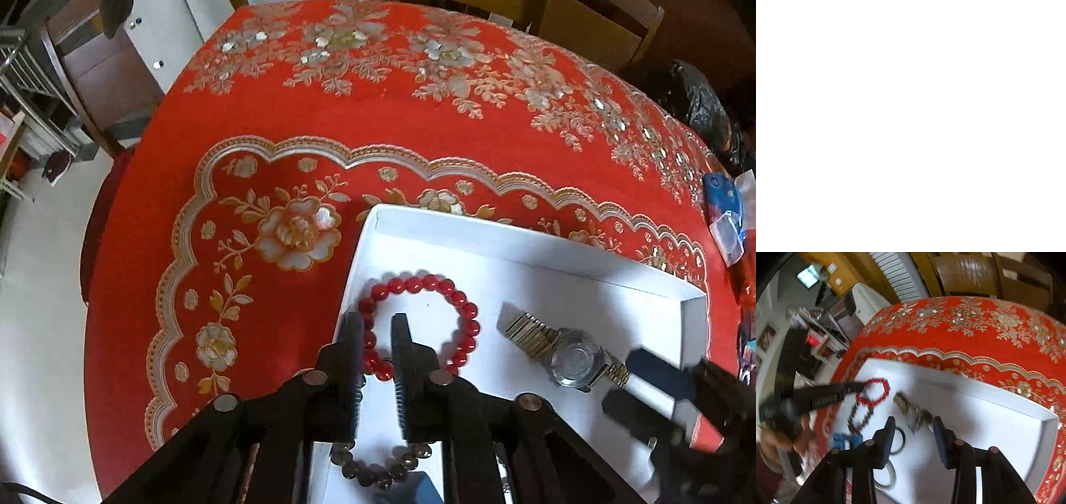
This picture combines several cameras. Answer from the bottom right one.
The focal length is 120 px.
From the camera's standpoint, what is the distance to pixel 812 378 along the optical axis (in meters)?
2.30

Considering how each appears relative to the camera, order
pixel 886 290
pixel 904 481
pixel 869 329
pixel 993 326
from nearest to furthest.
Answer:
1. pixel 904 481
2. pixel 993 326
3. pixel 869 329
4. pixel 886 290

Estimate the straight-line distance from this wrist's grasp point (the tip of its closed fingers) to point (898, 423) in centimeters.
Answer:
5.2

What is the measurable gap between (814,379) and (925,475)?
3.42 meters

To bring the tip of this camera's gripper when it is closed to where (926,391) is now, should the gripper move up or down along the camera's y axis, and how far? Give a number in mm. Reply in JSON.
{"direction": "up", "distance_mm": 34}

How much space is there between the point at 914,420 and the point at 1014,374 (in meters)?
0.17

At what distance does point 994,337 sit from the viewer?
0.17 metres

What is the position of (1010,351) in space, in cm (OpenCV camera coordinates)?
(17.1, -6.7, 14.7)

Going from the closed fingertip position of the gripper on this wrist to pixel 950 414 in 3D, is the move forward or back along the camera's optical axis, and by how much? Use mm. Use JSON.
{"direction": "forward", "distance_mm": 21}

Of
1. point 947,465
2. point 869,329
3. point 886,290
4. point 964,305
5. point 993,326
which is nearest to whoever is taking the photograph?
point 947,465

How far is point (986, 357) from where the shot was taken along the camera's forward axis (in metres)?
0.16

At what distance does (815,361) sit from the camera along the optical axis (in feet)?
7.54

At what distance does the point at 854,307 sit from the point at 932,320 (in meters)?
0.64

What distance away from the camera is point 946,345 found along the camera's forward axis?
7.99 inches

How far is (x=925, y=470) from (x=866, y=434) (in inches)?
4.55

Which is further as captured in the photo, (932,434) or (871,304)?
(871,304)

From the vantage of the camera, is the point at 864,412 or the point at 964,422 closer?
the point at 964,422

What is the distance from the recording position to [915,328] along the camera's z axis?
0.845ft

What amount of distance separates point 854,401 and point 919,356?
154 mm

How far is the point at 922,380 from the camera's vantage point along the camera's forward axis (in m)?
0.19

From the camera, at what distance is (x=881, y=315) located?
377mm

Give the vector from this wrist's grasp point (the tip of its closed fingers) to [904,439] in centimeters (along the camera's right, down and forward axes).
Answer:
(-1.3, 3.3, 3.0)

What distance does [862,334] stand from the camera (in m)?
0.36

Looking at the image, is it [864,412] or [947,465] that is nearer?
[947,465]

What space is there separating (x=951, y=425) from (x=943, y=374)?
0.220ft

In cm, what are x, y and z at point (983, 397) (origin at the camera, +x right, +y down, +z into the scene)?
(9.3, 1.1, 13.7)

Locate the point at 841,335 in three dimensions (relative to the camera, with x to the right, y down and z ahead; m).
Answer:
(-1.307, -0.985, 1.745)
